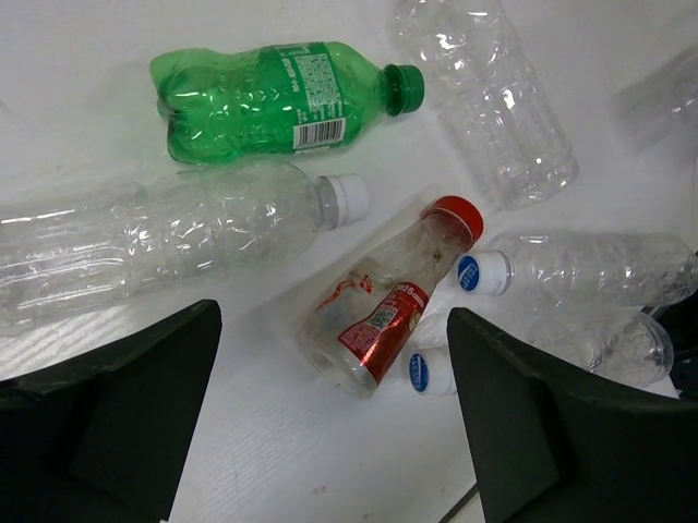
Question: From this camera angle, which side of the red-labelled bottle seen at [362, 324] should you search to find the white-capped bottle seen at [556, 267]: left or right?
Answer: right

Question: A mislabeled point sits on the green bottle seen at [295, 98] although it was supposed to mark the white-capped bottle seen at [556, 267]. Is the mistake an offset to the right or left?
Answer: left

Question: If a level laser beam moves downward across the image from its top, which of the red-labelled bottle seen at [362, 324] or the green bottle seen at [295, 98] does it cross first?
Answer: the green bottle

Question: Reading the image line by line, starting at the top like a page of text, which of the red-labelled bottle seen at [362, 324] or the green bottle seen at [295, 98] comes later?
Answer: the red-labelled bottle

